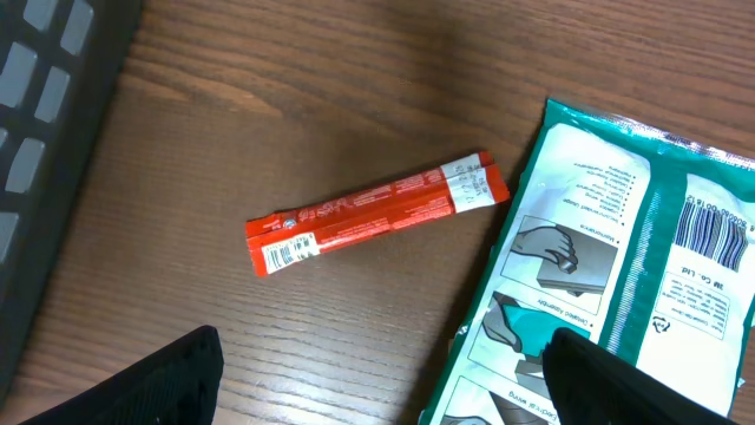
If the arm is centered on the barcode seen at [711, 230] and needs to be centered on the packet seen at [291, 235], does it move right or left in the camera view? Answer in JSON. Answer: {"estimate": "left"}
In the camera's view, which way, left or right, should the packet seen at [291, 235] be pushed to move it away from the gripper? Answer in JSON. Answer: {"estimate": "left"}
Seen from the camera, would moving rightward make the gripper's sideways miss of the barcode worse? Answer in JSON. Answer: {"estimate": "no"}
